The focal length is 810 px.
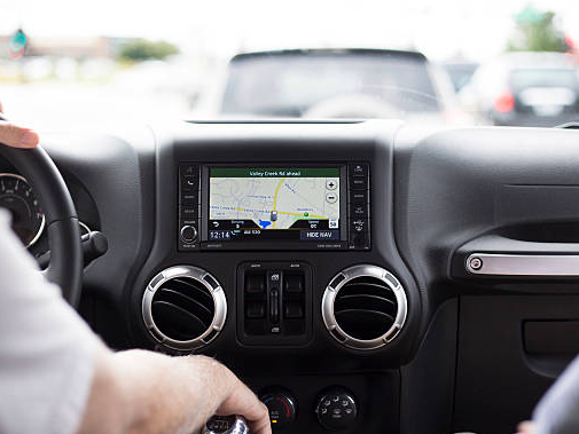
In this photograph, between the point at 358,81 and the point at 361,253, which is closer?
the point at 361,253

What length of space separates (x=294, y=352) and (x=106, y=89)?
9.55 m

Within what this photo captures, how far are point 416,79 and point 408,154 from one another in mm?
1978

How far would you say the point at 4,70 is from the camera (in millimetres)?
2823

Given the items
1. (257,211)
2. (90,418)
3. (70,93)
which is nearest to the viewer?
(90,418)

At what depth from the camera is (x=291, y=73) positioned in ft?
13.3

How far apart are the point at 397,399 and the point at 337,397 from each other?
17 cm

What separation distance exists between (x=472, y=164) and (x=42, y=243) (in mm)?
1151

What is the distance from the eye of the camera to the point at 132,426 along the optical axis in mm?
1149

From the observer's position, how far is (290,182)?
210 centimetres

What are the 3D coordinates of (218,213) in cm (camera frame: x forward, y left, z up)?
(211, 18, 1)

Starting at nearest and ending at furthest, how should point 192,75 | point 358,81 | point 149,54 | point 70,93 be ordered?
1. point 358,81
2. point 70,93
3. point 192,75
4. point 149,54

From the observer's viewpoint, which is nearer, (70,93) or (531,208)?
(531,208)

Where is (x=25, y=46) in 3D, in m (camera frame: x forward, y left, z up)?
(2.64, 0.86, 0.56)

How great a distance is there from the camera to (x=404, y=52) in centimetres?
409

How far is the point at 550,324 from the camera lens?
2227mm

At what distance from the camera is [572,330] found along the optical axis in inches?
87.6

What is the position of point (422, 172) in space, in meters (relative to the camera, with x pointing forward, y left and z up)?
(2.16, -0.35, 0.12)

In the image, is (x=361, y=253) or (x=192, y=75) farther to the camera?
(x=192, y=75)

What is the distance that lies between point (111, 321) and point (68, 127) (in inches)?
22.7

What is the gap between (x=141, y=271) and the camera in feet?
7.01

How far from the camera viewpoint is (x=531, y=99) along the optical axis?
1177cm

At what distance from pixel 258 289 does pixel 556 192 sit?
2.68 feet
